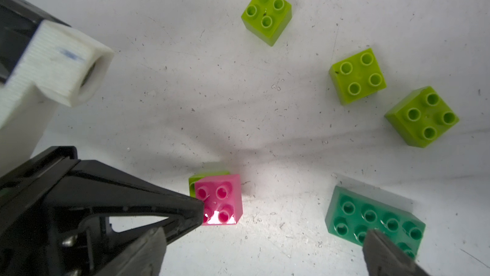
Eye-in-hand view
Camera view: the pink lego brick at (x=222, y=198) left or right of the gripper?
Left

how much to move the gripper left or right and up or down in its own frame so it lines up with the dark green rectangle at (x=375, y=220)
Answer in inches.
Right by 3.1 inches / down by 1.6 inches

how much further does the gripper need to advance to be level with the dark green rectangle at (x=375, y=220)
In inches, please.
~1.7 inches

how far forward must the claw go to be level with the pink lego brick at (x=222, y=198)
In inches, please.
~1.9 inches

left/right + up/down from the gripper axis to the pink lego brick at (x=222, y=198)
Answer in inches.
Left by 1.3 inches / down by 1.0 inches

